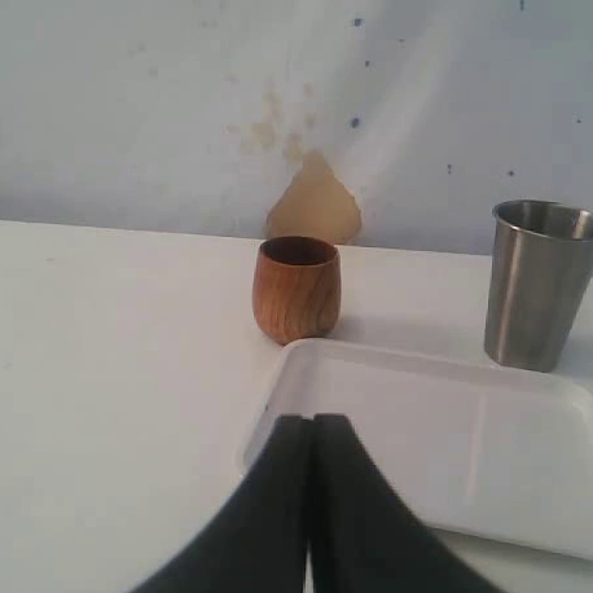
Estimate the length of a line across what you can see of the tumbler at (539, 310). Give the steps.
Real size ≈ 13.0 cm
Edges: (530, 370), (556, 203)
Apparent size = √((556 − 530)² + (370 − 203)²) = 169 px
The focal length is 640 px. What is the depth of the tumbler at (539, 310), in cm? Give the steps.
Depth = focal length × real size ÷ apparent size = 640 × 13.0 ÷ 169 = 49.2 cm
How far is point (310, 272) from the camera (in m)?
0.485
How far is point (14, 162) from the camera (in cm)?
78.2
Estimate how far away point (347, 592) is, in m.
0.066
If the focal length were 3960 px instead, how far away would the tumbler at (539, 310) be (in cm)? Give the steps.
Depth = focal length × real size ÷ apparent size = 3960 × 13.0 ÷ 169 = 304.6 cm
